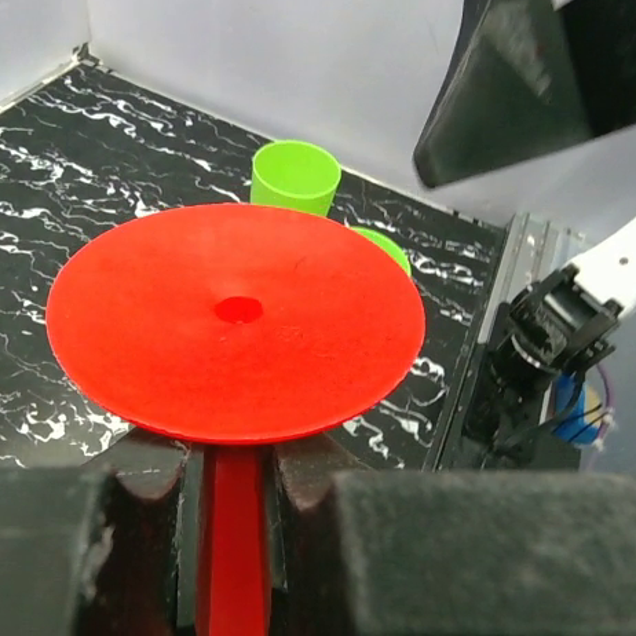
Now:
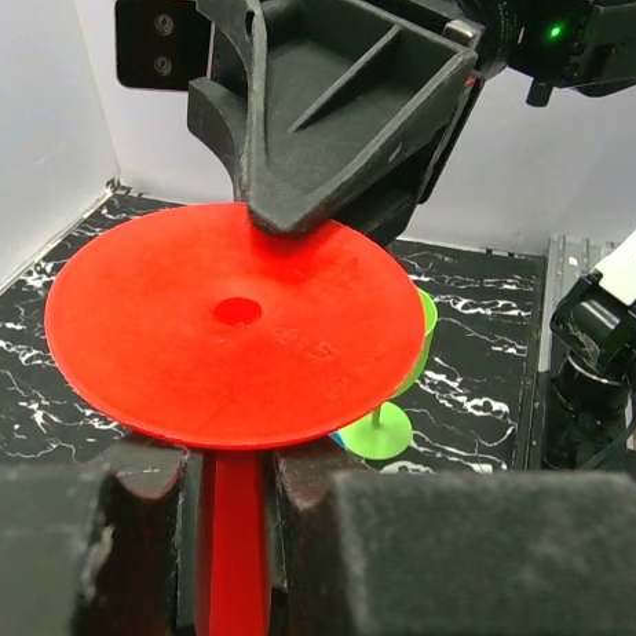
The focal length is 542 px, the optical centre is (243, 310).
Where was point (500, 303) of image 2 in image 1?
[456, 268]
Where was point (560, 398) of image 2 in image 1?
[493, 371]
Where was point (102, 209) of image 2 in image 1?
[65, 79]
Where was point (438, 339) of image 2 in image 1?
hidden
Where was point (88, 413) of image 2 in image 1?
[26, 304]
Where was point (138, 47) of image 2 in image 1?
moved
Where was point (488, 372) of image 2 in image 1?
[432, 334]
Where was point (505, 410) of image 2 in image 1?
[441, 374]
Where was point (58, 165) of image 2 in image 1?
[22, 16]
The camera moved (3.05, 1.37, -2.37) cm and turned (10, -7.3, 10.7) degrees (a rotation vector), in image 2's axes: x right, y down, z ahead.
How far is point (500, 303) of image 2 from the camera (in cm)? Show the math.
Same point in image 1: (456, 268)
Lens distortion: small
Corrected for the turn = (456, 268) rotated by (-10, 7.3, -10.7) degrees = (535, 315)
Shift in x = 535 - 500 = 35 px
Pixels from centre = 535 - 243 = 292 px
Depth = (focal length × move right - pixels from centre × move ahead) / shift = (542 × 3.05 - 292 × (-2.37)) / 35 = (1653.1 - (-692.04)) / 35 = 2345.14 / 35 = 67.0 cm
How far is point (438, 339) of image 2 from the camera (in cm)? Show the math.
Same point in image 1: hidden, so can't triangulate
Estimated depth ≈ 63.7 cm
